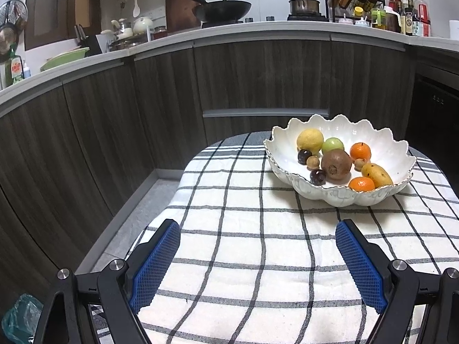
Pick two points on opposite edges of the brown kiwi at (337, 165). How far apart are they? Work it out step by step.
Physical size: about 5.5 cm
Edge pixels: (320, 163), (351, 168)
Apparent size = sqrt((351 - 320)^2 + (168 - 163)^2) = 31 px
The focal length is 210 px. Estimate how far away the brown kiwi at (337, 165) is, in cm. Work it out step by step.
Distance = focal length * physical size / apparent size = 210 * 5.5 / 31 = 37.3 cm
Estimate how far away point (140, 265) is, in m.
0.067
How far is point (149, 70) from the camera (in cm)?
88.3
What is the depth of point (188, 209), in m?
0.332
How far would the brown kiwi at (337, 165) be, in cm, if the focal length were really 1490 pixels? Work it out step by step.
Distance = focal length * physical size / apparent size = 1490 * 5.5 / 31 = 264.4 cm
